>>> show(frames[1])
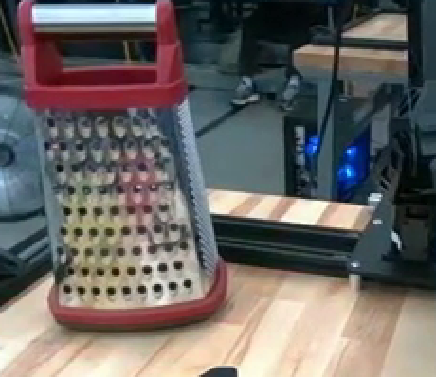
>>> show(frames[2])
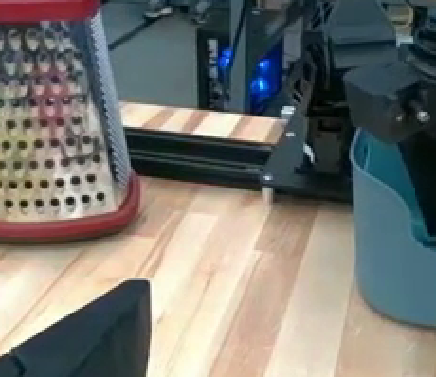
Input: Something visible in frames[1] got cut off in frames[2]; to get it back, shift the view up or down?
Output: Up
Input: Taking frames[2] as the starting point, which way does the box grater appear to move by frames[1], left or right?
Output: Right
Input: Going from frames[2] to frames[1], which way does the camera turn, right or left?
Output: Left
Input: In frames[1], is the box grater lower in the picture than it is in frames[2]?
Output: Yes
